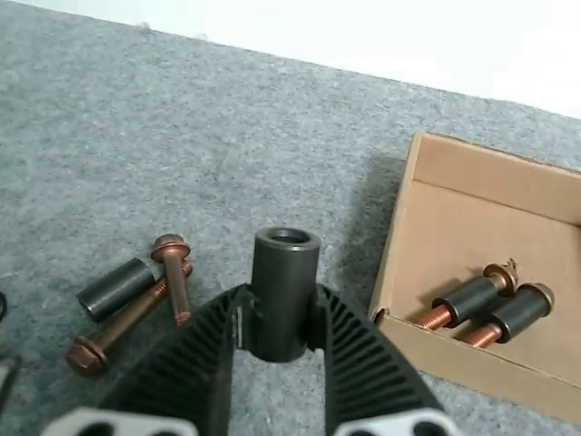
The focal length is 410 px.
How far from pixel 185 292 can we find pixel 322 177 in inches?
5.37

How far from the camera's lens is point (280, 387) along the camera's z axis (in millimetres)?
192

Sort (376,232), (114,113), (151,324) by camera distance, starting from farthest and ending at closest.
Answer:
(114,113) → (376,232) → (151,324)

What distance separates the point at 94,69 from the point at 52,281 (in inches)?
9.01

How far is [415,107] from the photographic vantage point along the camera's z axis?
387 millimetres

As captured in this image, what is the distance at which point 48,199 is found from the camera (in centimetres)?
25.4

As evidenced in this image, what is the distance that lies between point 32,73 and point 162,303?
26.7 centimetres

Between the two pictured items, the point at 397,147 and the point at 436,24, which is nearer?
the point at 397,147

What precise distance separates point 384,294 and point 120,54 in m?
0.346

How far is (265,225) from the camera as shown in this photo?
26.1cm

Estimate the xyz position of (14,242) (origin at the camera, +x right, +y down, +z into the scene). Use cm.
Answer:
(-16.0, 1.4, 23.0)

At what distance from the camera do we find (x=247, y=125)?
0.334m

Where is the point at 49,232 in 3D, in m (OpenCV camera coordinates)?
(-0.146, 0.008, 0.238)

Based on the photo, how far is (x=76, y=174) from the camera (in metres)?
0.272

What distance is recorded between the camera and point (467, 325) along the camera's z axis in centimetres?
22.4

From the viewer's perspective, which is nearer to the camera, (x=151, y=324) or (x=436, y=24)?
(x=151, y=324)

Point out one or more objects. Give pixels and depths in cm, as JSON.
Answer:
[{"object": "spare sleeve", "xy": [115, 288], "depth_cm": 20.3}]

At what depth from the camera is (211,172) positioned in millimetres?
290
